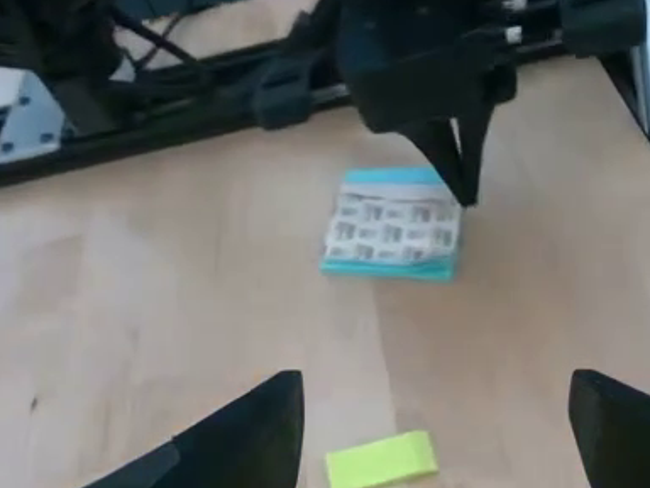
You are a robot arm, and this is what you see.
| length of the yellow eraser (centimeters) | 5 |
| the yellow eraser span across (centimeters) | 2 |
| nearer of the yellow eraser and the counter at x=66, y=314 | yellow eraser |
